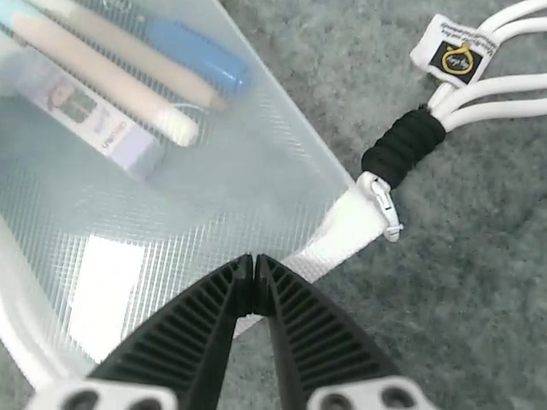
Input: Distance of point (173, 317) from camera < 0.05 metres?
Output: no
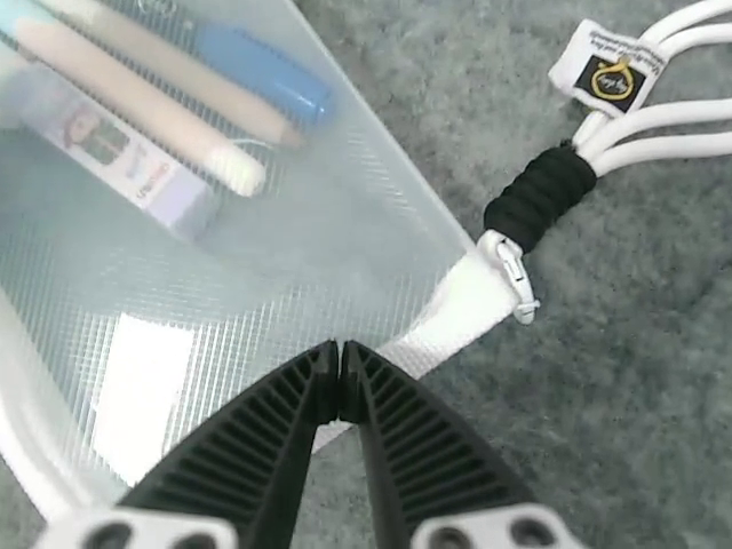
Input: Distance of point (207, 217) from camera < 0.3 metres?
Output: yes
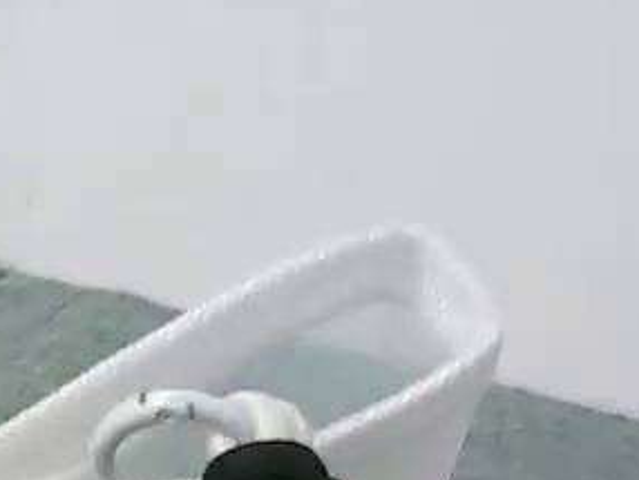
Input: Distance of point (296, 474) from camera < 0.07 metres?
Output: no
